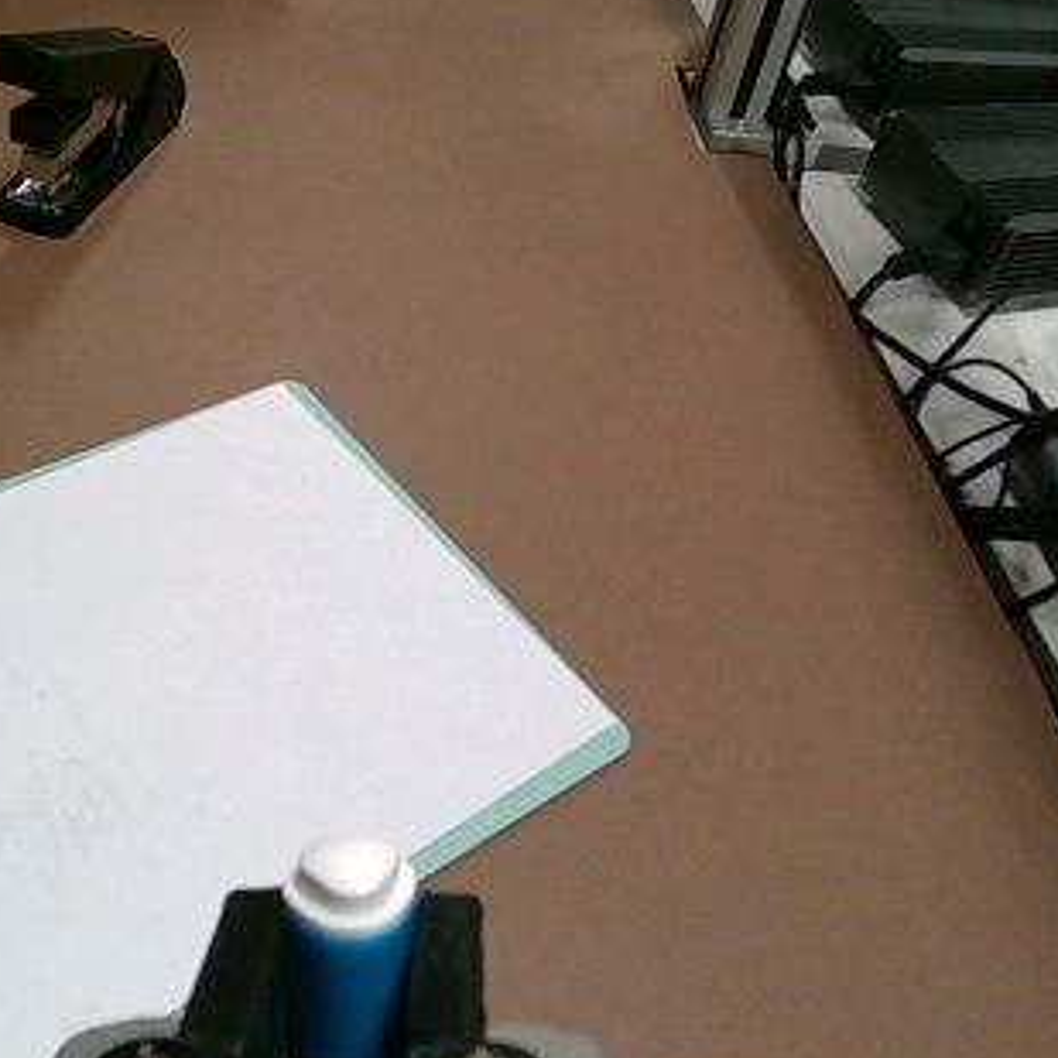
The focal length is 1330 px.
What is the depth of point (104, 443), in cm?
53.3
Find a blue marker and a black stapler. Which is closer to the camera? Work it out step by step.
Blue marker: pixel (350, 895), depth ≈ 13.9 cm
Black stapler: pixel (107, 83), depth ≈ 62.6 cm
Compare the depths: 13.9 < 62.6
Closer to the camera: blue marker
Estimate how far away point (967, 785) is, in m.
0.482
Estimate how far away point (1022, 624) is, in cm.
56.0
